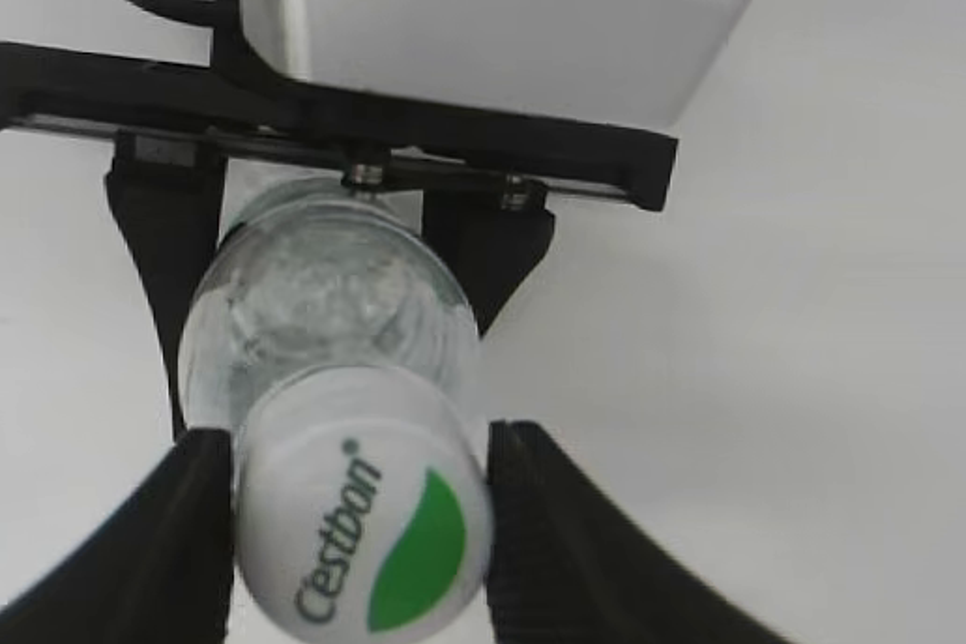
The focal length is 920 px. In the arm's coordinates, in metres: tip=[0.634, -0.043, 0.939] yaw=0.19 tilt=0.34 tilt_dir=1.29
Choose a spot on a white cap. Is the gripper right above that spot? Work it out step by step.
White cap: at (364, 523)
Spot straight below the gripper: (362, 493)
Error right in the picture ≈ -0.004 m
Error up in the picture ≈ 0.004 m
Picture right, in the arm's axes = (cos(yaw), sin(yaw)) = (cos(0.19), sin(0.19)) = (0.982, 0.189)
Picture up, in the arm's axes = (-sin(yaw), cos(yaw)) = (-0.189, 0.982)
Move = error right × picture right + error up × picture up = -0.004 × (0.982, 0.189) + 0.004 × (-0.189, 0.982) = (-0.005, 0.003) m
Target = tip + move = (0.634, -0.043) + (-0.005, 0.003) = (0.629, -0.040) m
Distance to move = √((-0.005)² + 0.003²) = 0.006 m
Lined up (within 0.02 m)? 0.006 < 0.02, so yes
